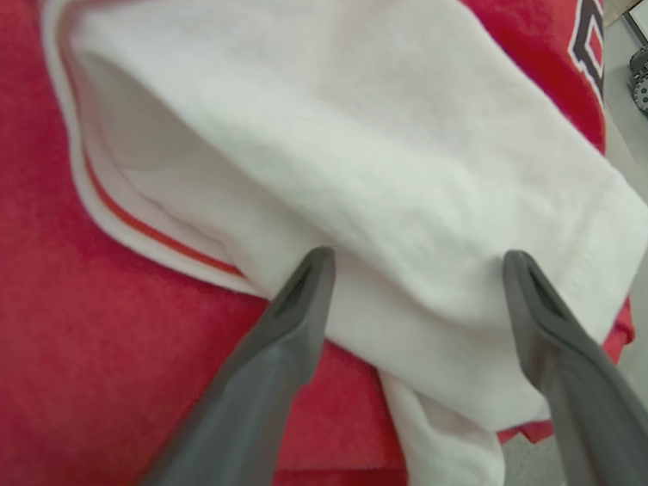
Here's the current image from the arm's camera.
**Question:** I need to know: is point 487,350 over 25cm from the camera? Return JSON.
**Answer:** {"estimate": false}

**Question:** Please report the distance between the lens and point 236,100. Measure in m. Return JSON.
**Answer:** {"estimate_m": 0.089}

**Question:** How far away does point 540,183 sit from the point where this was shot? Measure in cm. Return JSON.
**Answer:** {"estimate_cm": 10.1}

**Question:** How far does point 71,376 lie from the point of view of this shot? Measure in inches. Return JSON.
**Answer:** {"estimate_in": 3.8}

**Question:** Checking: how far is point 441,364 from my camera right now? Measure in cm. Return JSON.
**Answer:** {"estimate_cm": 10.2}

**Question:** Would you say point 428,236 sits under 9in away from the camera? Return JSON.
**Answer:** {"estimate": true}

